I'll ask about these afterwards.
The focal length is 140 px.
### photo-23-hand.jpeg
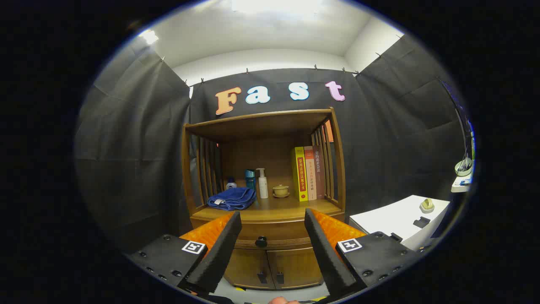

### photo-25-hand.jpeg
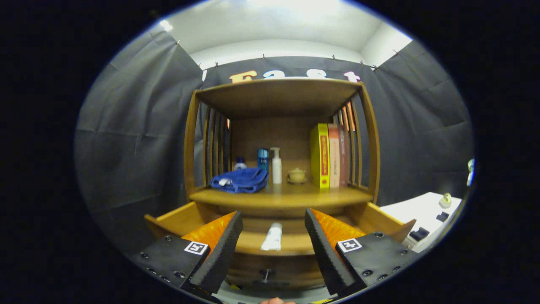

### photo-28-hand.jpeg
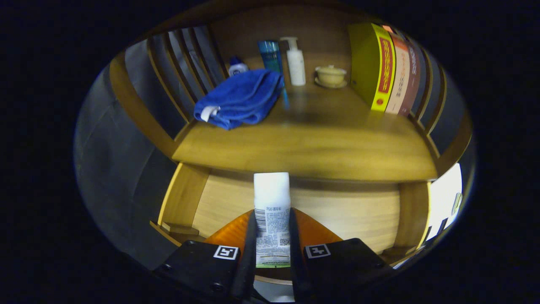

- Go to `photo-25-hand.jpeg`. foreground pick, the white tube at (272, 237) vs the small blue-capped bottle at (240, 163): The white tube
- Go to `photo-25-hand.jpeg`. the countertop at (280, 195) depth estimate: 42 cm
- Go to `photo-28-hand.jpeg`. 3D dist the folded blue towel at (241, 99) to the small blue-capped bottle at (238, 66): 21 cm
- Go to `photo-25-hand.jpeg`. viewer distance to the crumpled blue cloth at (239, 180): 46 cm
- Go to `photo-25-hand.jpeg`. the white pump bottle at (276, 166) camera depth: 65 cm
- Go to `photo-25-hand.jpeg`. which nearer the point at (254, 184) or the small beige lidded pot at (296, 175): The point at (254, 184)
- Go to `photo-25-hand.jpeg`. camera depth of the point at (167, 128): 76 cm
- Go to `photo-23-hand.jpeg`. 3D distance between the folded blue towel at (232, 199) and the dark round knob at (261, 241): 25 cm
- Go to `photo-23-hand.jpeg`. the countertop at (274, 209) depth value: 52 cm
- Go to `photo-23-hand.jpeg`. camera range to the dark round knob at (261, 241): 36 cm
